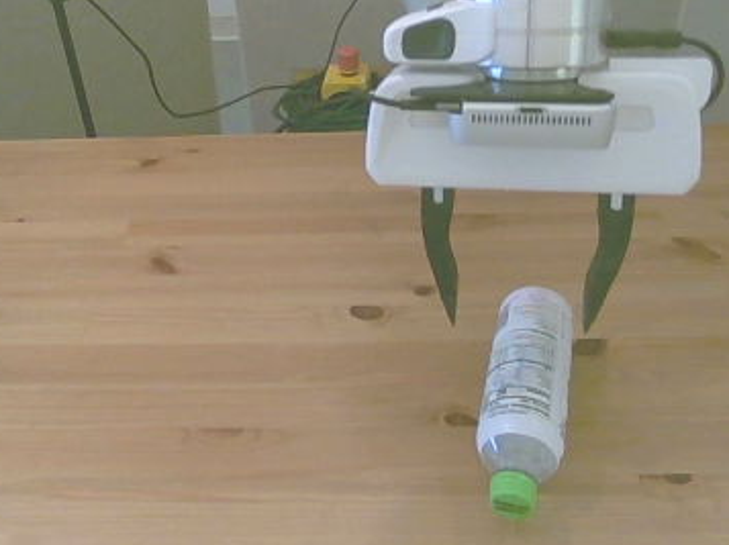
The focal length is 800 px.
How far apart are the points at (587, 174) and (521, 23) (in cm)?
10.4
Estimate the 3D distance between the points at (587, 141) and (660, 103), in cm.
4.5
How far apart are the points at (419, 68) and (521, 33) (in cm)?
6.2
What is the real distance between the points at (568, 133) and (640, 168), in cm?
4.6
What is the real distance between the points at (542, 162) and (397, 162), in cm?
8.8
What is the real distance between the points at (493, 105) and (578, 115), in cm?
5.0
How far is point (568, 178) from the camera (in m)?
0.480
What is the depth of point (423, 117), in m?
0.491
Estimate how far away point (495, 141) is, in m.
0.483
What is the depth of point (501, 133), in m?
0.481
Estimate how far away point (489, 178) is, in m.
0.490
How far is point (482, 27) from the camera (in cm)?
44.3
